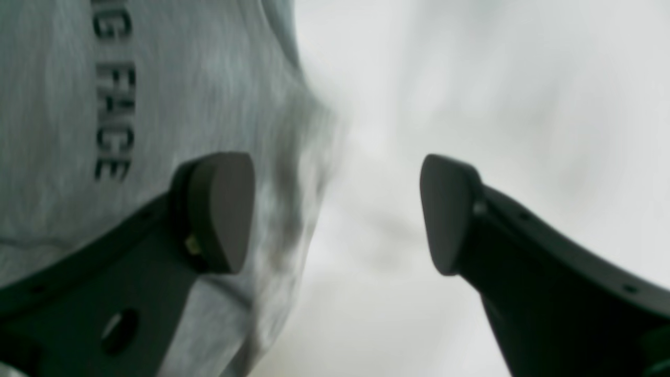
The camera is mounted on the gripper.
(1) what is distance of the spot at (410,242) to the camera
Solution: 22 cm
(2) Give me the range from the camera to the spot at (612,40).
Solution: 20 cm
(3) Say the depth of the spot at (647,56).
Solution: 20 cm
